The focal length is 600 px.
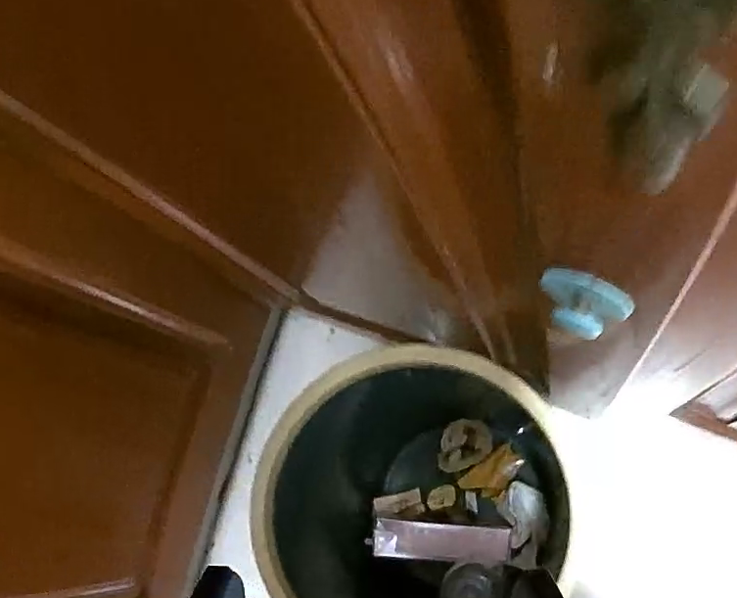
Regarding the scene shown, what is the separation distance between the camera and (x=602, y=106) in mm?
123

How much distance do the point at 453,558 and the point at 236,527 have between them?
10.33 inches

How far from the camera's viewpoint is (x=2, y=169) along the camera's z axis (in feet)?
1.004

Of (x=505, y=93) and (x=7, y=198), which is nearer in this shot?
(x=505, y=93)

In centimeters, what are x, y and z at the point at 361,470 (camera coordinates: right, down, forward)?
(-0.6, 15.8, 55.3)

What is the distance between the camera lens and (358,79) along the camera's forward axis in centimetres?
15.5

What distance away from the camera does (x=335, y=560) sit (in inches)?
19.32

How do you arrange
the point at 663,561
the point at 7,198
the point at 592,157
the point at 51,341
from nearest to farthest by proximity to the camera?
the point at 592,157
the point at 7,198
the point at 51,341
the point at 663,561

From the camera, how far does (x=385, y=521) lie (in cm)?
54.3

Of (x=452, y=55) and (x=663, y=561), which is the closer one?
(x=452, y=55)

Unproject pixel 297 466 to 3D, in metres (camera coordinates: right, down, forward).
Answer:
(-0.055, 0.128, 0.457)

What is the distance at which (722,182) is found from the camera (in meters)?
0.129

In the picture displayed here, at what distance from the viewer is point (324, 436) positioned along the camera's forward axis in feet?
1.591

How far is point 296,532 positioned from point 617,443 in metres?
0.318

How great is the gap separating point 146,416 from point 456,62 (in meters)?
0.460

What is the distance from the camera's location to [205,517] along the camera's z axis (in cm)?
63.5

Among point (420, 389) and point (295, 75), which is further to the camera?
point (420, 389)

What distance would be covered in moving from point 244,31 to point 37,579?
44.5 cm

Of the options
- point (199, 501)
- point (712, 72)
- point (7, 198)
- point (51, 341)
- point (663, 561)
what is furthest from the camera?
point (199, 501)

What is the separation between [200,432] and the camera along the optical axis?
599 mm

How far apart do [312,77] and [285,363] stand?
545 millimetres

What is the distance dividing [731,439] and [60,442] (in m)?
0.597

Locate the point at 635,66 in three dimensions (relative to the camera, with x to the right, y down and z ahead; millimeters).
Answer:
(50, -48, 105)
